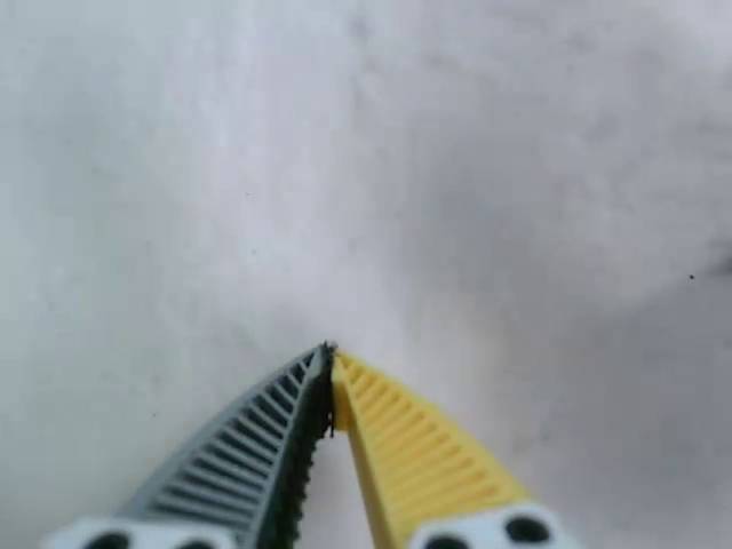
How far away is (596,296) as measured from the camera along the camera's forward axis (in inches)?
5.73

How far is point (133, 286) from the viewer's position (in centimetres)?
16.6

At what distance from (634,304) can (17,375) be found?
188 millimetres

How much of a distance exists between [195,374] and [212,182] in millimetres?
62

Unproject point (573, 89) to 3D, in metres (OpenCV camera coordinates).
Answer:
(0.063, -0.057, 0.158)

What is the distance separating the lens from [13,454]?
0.160 meters

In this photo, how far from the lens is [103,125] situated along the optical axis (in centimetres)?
17.9

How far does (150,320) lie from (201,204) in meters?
0.041

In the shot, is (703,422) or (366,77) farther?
(366,77)

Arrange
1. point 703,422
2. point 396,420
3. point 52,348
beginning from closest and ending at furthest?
point 396,420
point 703,422
point 52,348

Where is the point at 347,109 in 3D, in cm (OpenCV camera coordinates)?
(-0.7, -5.4, 16.8)

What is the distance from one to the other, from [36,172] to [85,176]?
0.76 inches

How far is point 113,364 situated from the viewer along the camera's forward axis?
16.1cm

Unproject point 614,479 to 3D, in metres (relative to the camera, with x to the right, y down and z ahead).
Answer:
(0.065, 0.053, 0.136)

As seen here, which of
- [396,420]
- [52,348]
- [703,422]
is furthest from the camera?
[52,348]

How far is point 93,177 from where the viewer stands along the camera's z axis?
0.176m

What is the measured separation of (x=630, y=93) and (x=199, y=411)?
16.0 centimetres

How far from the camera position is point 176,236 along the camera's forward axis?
16.7cm

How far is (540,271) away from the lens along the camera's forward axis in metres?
0.149

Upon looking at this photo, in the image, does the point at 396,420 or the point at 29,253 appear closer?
the point at 396,420

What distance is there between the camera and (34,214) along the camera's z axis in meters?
0.176

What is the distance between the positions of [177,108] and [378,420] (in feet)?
0.428
